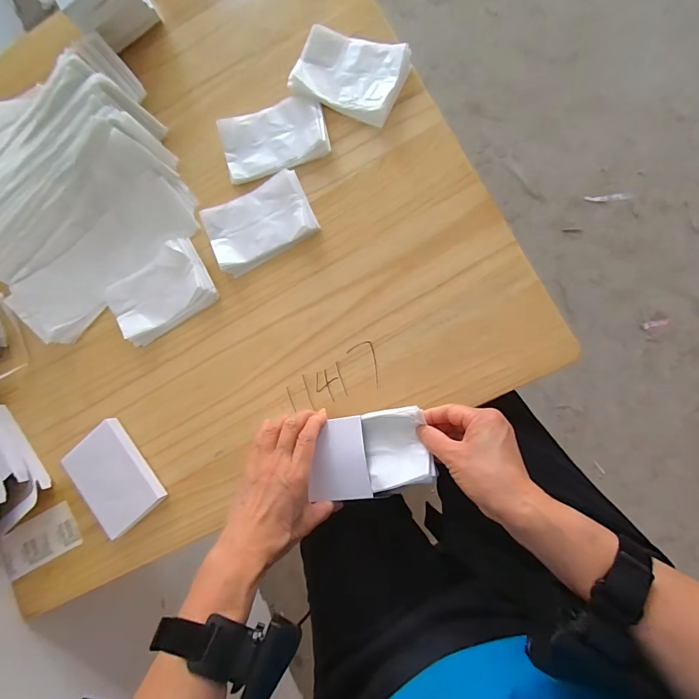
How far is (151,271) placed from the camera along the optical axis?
490mm

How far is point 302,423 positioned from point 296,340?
11.3 centimetres

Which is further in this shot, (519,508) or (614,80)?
(614,80)

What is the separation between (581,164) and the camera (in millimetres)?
838

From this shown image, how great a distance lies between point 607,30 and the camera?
2.980ft

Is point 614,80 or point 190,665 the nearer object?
point 190,665

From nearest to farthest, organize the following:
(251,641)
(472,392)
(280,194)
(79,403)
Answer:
(251,641)
(472,392)
(280,194)
(79,403)

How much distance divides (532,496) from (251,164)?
462 millimetres

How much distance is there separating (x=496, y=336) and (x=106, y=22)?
1.951 ft

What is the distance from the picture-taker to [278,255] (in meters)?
0.468

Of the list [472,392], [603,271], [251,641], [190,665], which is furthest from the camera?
[603,271]

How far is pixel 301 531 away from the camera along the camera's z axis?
1.198 feet

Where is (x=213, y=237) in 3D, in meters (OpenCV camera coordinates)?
(-0.168, -0.139, 0.473)

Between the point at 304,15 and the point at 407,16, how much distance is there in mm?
633

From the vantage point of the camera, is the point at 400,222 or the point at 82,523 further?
the point at 82,523

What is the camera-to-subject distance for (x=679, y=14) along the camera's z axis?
2.738 ft

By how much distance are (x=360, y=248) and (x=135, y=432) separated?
369mm

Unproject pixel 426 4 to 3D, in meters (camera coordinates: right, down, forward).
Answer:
(0.185, -0.828, 0.920)

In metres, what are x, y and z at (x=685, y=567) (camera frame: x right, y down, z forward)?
(0.655, 0.426, 0.748)

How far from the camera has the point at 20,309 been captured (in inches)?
19.37

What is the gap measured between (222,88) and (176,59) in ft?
0.233

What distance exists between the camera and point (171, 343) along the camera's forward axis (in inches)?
19.35

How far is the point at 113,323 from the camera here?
0.498 metres
